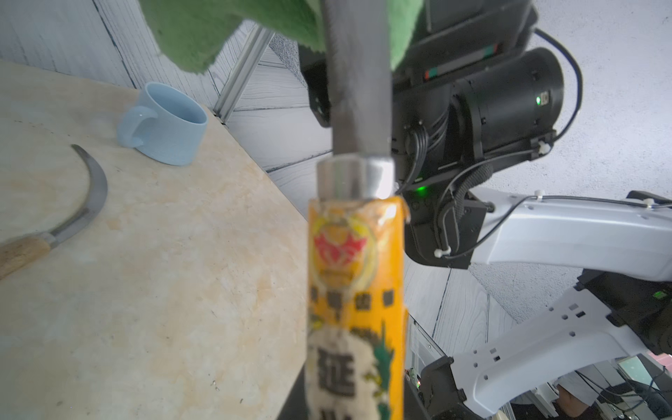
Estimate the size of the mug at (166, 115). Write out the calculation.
True span ~ 11.9 cm
Edges: (149, 156), (177, 90)
Span in the image = sqrt((177 - 149)**2 + (156 - 90)**2) = 72 px
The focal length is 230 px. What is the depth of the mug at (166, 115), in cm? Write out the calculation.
Distance from the camera = focal length * true span / span in the image = 230 * 11.9 / 72 = 38.0 cm
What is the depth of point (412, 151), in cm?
15.0
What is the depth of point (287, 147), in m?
0.632
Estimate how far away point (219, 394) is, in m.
0.256
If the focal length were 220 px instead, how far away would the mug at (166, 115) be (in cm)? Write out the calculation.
Distance from the camera = focal length * true span / span in the image = 220 * 11.9 / 72 = 36.4 cm
